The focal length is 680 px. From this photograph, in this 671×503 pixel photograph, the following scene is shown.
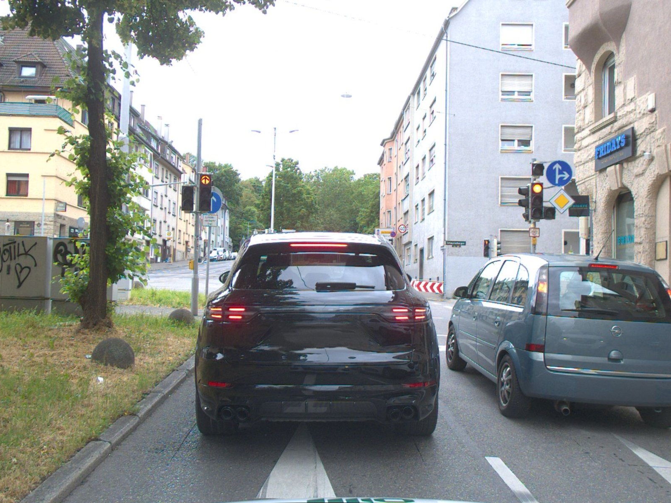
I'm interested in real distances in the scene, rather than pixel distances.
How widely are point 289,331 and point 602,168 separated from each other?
13698 mm

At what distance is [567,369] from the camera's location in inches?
243

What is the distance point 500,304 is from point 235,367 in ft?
11.8

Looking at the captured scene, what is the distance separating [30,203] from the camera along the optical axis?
45.8 metres

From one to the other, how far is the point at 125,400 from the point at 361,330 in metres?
2.56

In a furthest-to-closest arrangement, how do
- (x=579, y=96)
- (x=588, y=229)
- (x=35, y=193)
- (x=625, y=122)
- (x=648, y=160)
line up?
1. (x=35, y=193)
2. (x=588, y=229)
3. (x=579, y=96)
4. (x=625, y=122)
5. (x=648, y=160)

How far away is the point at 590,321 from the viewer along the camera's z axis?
6218 mm

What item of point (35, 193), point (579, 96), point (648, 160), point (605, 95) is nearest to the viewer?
point (648, 160)

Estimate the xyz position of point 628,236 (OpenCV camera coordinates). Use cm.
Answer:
(683, -33, 1587)

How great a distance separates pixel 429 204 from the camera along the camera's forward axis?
43.2 meters

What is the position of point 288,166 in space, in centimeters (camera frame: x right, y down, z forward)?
(-435, -745, 6225)

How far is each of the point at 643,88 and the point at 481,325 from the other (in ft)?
31.0

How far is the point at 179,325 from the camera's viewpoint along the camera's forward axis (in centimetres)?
1145

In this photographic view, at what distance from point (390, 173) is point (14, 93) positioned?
1299 inches

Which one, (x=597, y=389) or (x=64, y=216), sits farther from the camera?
(x=64, y=216)

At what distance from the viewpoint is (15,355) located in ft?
25.3

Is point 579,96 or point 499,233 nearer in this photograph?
point 579,96

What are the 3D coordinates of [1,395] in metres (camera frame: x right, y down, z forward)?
(-2.97, 1.22, 5.98)

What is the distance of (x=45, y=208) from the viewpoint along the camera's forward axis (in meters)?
45.7

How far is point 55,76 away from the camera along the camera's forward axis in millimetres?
9374

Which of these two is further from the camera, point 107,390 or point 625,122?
point 625,122

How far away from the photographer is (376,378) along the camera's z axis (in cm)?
510

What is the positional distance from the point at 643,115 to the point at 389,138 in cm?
5067
